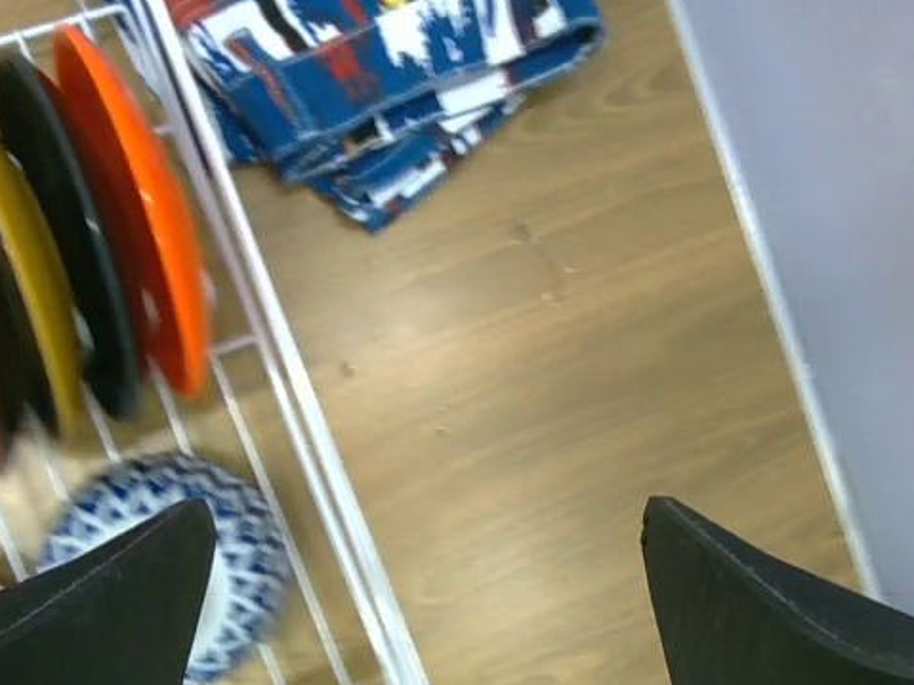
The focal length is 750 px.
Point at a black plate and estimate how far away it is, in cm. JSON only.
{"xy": [33, 132], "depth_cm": 25.6}
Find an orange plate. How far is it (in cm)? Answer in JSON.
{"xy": [138, 193], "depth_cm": 24.4}
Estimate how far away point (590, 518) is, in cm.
42.0
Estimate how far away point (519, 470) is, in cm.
41.3
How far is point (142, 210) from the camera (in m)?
0.246
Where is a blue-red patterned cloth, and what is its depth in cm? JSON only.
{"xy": [355, 71], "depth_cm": 36.0}
